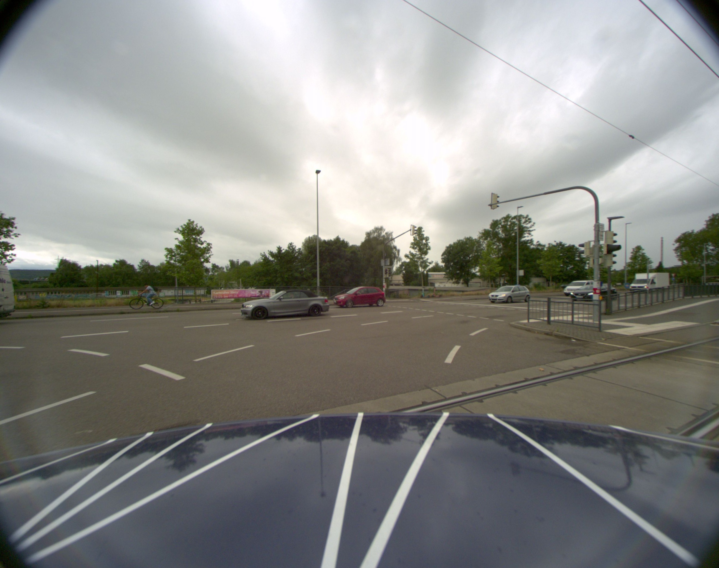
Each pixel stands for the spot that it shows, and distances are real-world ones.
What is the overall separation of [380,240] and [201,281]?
40.9 metres

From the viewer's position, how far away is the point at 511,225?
52173 millimetres

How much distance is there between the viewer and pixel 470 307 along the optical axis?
18.7m

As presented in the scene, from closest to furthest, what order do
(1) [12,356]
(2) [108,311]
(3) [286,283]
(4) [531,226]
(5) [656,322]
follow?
(1) [12,356]
(5) [656,322]
(2) [108,311]
(3) [286,283]
(4) [531,226]

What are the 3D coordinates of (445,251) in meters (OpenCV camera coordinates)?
(22.78, -9.49, 67.87)

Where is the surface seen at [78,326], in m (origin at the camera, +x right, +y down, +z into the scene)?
(-12.30, 1.72, 10.98)

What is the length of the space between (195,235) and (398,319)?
1809cm

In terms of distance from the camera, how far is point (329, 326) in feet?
33.8

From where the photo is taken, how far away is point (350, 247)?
66.0 metres

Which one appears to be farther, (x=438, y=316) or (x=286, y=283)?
(x=286, y=283)

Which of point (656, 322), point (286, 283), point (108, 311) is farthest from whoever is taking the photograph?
point (286, 283)

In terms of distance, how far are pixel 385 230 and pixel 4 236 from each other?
170 feet

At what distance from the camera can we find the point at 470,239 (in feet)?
208

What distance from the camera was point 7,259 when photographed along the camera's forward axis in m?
17.0

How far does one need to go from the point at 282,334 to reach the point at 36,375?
5254 millimetres

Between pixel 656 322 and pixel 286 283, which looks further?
pixel 286 283

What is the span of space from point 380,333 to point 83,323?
46.3 ft

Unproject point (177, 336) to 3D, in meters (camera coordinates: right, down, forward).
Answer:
(-6.14, 1.66, 8.48)

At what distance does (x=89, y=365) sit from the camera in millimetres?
5365

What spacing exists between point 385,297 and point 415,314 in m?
4.72

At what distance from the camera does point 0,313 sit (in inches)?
420

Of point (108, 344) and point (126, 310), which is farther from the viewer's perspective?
point (126, 310)

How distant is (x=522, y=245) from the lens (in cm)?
5525
